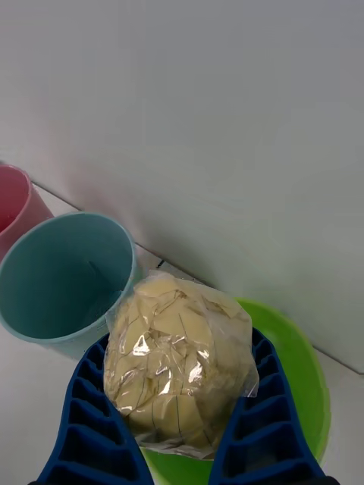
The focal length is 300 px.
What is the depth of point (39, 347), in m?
0.51
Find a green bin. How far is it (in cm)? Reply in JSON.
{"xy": [304, 395], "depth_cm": 28.0}
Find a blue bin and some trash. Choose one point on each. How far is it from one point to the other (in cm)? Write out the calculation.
Blue bin: pixel (64, 283), depth ~ 45.6 cm
Trash: pixel (175, 363), depth ~ 9.4 cm
Difference in the image plane ~ 17.6 cm
Depth difference = 45.6 - 9.4 = 36.2 cm
Straight-line distance = sqrt(difference in the image plane**2 + depth difference**2) = sqrt(17.6**2 + 36.2**2) = 40.3 cm
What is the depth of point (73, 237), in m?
0.42
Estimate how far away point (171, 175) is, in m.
0.38
